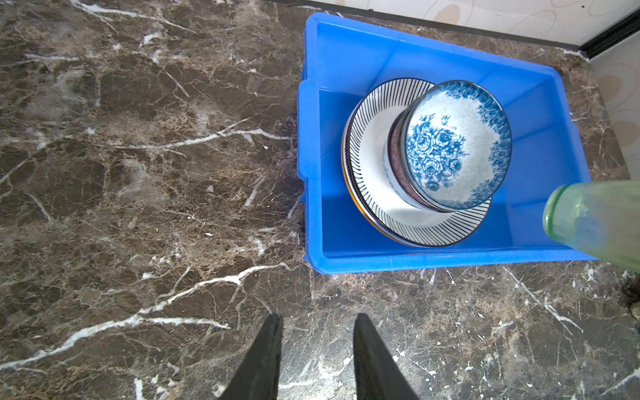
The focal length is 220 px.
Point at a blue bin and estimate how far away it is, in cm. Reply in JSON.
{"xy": [356, 54], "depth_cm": 26.7}
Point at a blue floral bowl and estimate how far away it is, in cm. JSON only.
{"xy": [450, 135], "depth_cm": 26.0}
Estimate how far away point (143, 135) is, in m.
0.260
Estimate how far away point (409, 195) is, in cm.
22.9
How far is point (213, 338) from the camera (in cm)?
23.8
